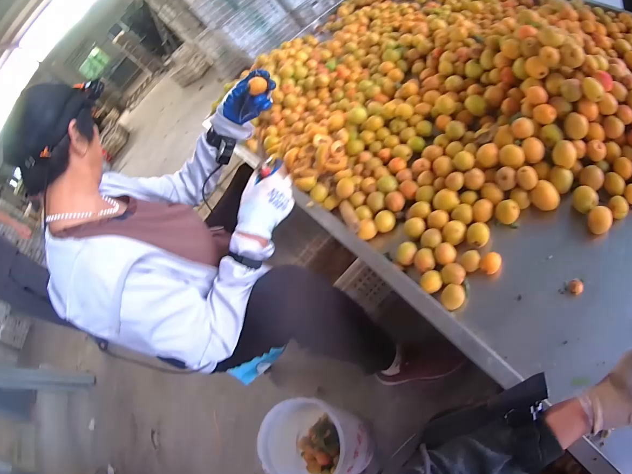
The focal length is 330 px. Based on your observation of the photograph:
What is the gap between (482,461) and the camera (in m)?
0.250

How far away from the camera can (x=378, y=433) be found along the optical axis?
890mm

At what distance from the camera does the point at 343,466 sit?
61.8 centimetres

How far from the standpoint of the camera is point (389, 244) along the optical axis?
0.604 m

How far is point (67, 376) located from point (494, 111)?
2.664m

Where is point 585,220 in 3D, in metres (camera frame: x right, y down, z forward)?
(0.442, -0.034, 0.413)

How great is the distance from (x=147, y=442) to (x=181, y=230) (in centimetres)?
132.3

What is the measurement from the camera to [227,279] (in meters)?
0.578

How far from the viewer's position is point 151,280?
500 mm

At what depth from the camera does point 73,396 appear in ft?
5.367

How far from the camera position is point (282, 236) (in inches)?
46.18

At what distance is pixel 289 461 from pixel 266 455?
0.080 metres

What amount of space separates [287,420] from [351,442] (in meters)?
0.200

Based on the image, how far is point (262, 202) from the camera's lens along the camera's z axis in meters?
0.602

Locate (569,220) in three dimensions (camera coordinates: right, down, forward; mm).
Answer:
(418, -33, 431)

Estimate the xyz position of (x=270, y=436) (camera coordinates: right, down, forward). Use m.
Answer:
(-0.122, 0.521, 0.754)
